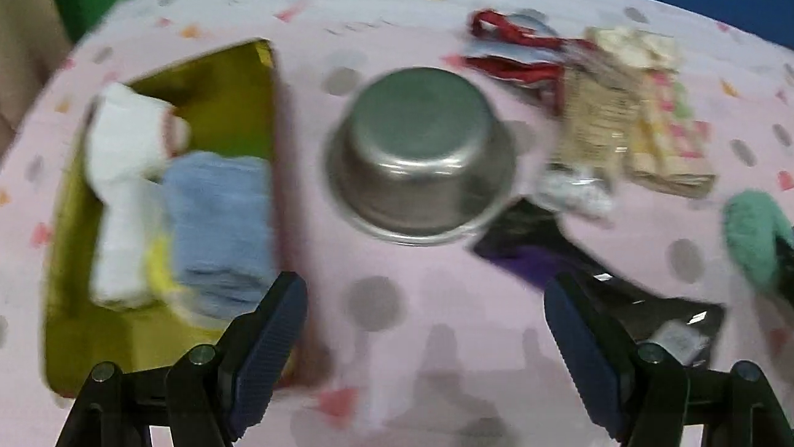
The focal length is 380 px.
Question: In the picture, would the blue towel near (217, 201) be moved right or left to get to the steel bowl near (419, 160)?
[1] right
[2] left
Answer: 1

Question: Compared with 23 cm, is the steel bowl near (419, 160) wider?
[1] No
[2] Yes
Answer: 1

